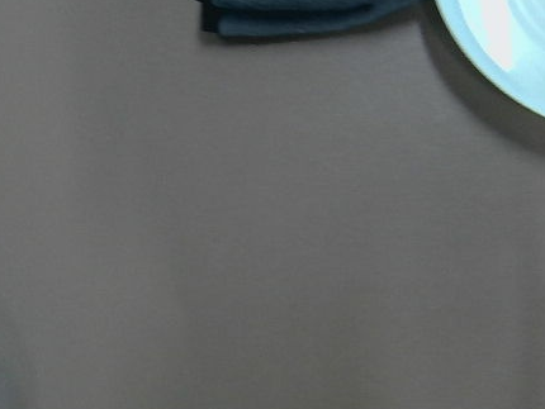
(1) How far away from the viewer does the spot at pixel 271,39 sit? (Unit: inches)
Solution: The depth is 11.9 in.
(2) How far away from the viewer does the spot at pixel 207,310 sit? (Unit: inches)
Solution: The depth is 11.4 in.
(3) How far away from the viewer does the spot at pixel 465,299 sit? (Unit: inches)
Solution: The depth is 10.7 in.
